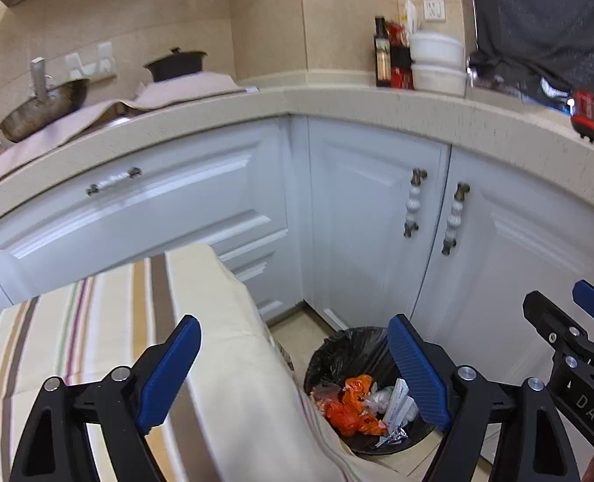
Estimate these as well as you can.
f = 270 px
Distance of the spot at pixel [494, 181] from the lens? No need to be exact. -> Around 29 cm
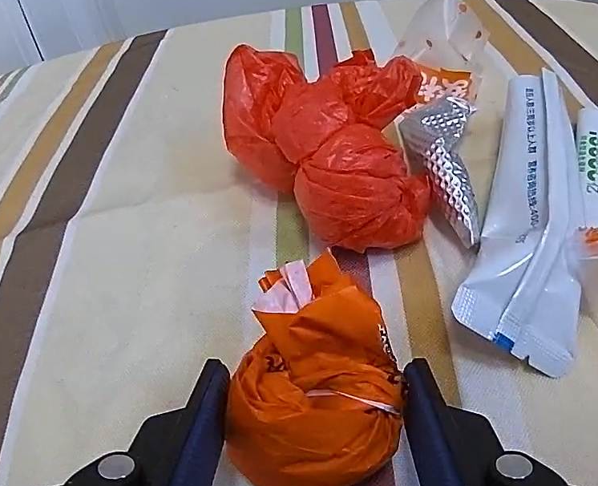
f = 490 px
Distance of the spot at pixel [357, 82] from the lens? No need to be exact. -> Around 17 cm
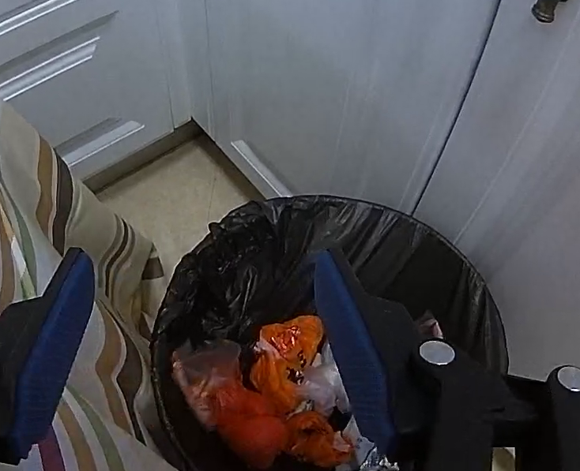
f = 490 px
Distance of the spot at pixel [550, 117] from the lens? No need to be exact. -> Around 28 cm
